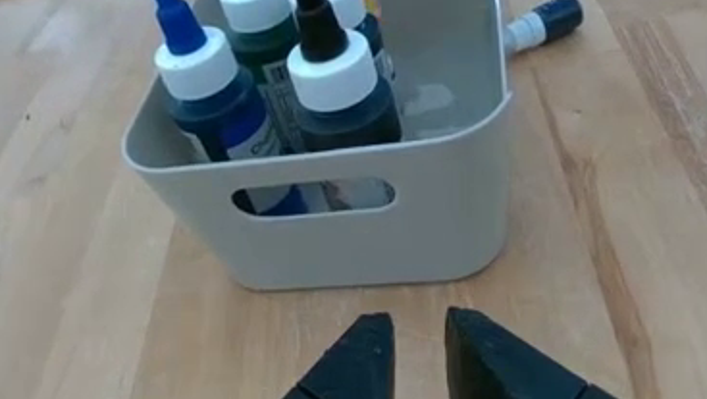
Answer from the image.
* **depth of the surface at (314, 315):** 25.4 cm
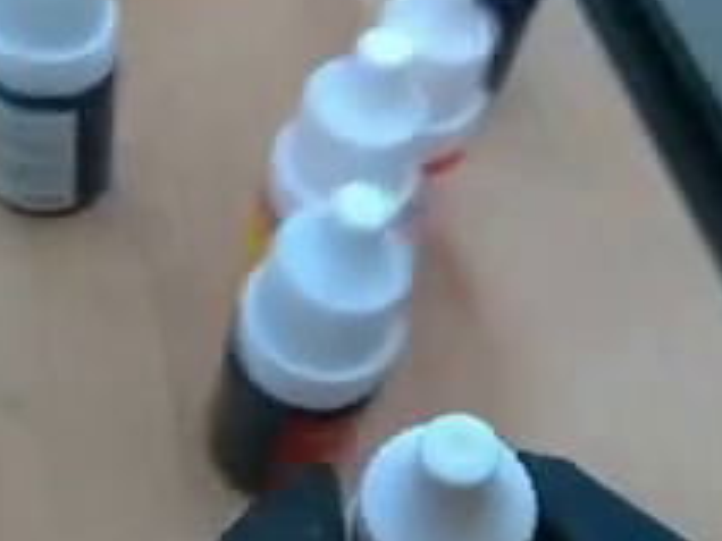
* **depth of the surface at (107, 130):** 15.2 cm
